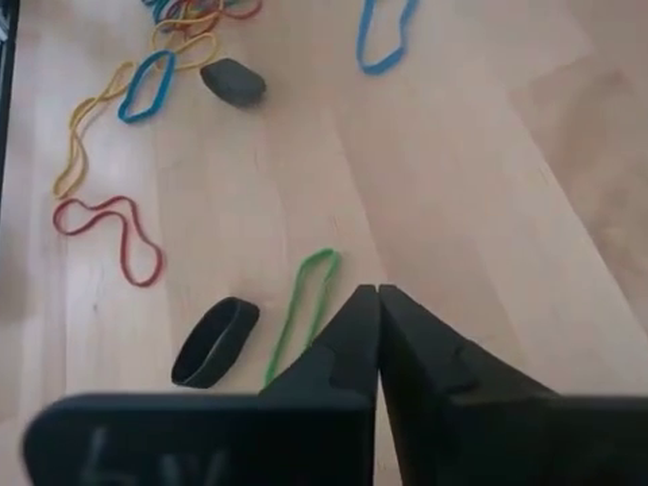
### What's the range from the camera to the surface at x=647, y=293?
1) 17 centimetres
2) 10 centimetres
1

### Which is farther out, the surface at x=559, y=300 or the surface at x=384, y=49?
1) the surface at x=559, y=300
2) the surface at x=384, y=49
2

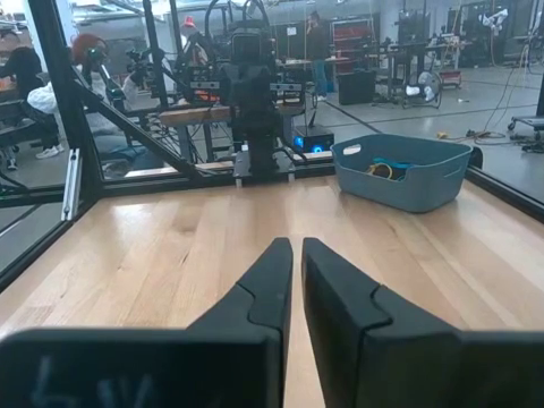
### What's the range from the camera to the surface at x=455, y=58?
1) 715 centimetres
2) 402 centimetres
2

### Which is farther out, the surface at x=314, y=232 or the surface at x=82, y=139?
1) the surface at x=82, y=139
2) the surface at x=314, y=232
1

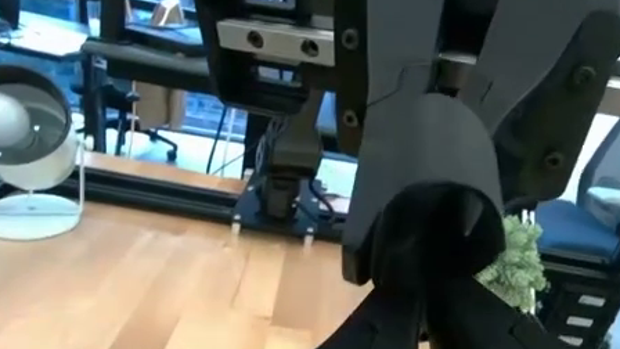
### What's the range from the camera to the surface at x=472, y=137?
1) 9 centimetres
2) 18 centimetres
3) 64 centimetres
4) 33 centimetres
1

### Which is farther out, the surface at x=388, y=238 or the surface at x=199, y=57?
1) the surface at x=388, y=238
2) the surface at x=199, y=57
2

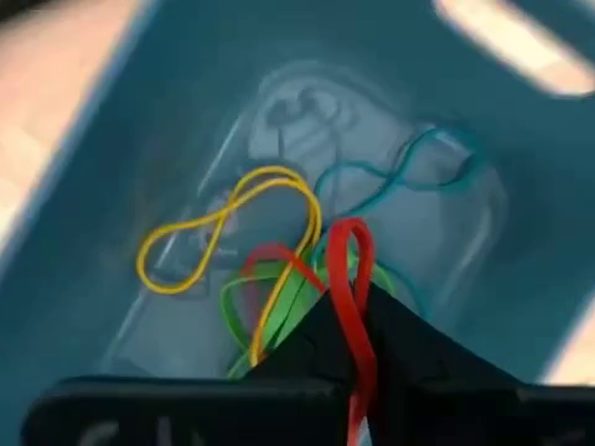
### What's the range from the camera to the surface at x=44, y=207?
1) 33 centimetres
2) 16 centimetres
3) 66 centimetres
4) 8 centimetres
4

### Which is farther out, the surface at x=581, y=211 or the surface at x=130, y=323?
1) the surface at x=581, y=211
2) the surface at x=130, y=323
2

